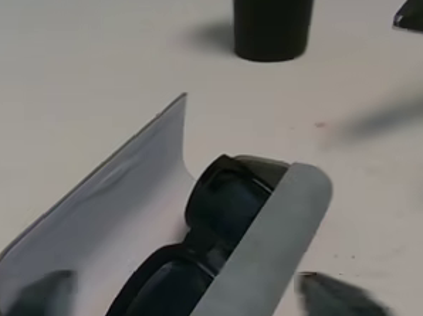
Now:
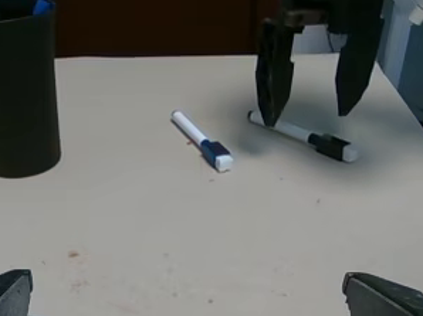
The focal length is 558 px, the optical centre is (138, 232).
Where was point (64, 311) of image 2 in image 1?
[312, 165]
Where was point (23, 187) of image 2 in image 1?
[269, 70]
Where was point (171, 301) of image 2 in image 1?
[417, 170]
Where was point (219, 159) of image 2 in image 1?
out of view
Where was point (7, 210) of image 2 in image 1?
[256, 86]
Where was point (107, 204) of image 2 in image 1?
[353, 90]
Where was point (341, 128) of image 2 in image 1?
out of view
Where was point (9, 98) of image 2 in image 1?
out of view
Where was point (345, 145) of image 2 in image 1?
out of view
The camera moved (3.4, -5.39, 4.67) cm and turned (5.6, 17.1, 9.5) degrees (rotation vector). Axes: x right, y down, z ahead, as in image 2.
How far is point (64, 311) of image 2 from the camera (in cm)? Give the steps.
Match in image 1: (312, 165)
Lens distortion: small
Without the rotation = (312, 165) rotated by (-5.6, -17.1, -9.5) degrees = (132, 209)
Disparity in y = 209 - 311 = -102 px
Pixels from centre = 209 - 232 = -23 px
Depth = (focal length * move down - pixels from centre * move ahead) / disparity = (558 * (-5.39) - (-23) * 4.67) / (-102) = (-3007.62 - (-107.41)) / (-102) = -2900.21 / (-102) = 28.4 cm
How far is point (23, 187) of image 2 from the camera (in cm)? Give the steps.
Match in image 1: (269, 70)
Lens distortion: small
Without the rotation = (269, 70) rotated by (-5.6, -17.1, -9.5) degrees = (77, 125)
Disparity in y = 125 - 187 = -62 px
Pixels from centre = 125 - 232 = -107 px
Depth = (focal length * move down - pixels from centre * move ahead) / disparity = (558 * (-5.39) - (-107) * 4.67) / (-62) = (-3007.62 - (-499.69)) / (-62) = -2507.93 / (-62) = 40.5 cm
